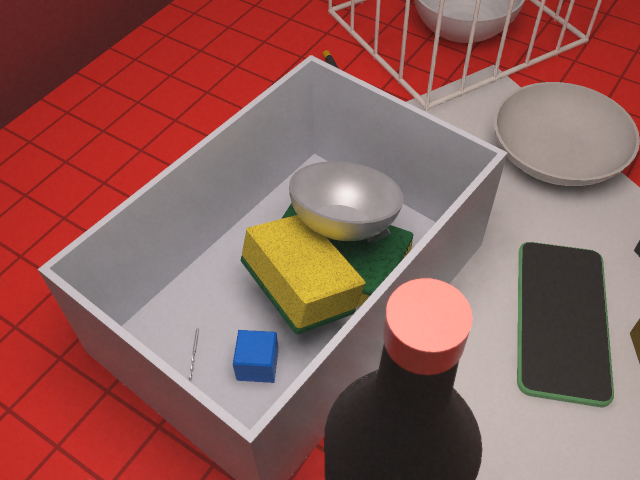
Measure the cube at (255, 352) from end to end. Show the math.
Physical span ≈ 4.0 cm
Edge pixels: (254, 381), (257, 331)
Apparent span = √((257 − 254)² + (381 − 331)²) = 50 px
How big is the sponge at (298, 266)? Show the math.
Physical span ≈ 9.6 cm
Edge pixels: (266, 223), (338, 319)
Apparent span = √((338 − 266)² + (319 − 223)²) = 120 px
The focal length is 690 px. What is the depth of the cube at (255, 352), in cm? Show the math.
Depth = focal length × physical span ÷ apparent span = 690 × 4.0 ÷ 50 = 55.2 cm
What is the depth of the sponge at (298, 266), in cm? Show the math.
Depth = focal length × physical span ÷ apparent span = 690 × 9.6 ÷ 120 = 55.2 cm
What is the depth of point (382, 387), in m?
0.273
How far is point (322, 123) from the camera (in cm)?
66.3
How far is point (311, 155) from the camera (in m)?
0.703
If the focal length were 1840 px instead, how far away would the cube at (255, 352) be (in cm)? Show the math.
Depth = focal length × physical span ÷ apparent span = 1840 × 4.0 ÷ 50 = 147.2 cm
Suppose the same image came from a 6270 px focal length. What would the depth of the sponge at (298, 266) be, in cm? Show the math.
Depth = focal length × physical span ÷ apparent span = 6270 × 9.6 ÷ 120 = 501.6 cm
